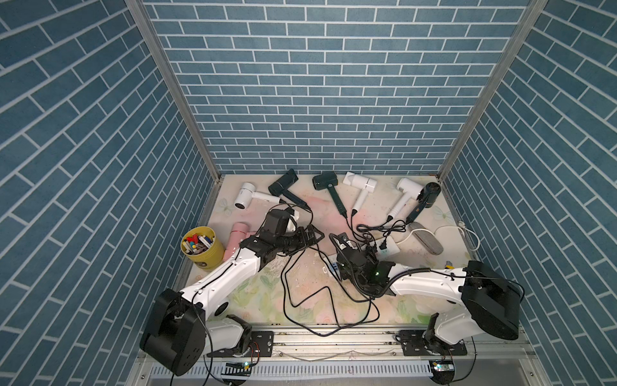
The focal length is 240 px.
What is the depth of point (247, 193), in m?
1.09
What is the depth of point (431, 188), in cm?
104.5
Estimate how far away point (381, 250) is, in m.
0.93
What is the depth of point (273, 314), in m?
0.82
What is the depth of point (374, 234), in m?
1.02
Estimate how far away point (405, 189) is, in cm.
111.1
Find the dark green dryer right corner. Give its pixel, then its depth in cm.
(426, 197), 106.8 cm
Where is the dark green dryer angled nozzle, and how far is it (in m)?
(280, 187), 1.114 m
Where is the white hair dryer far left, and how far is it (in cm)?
(245, 193), 109.3 cm
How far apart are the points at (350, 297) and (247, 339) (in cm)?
35.7
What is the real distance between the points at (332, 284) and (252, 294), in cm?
29.1
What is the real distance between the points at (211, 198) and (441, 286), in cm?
107.9
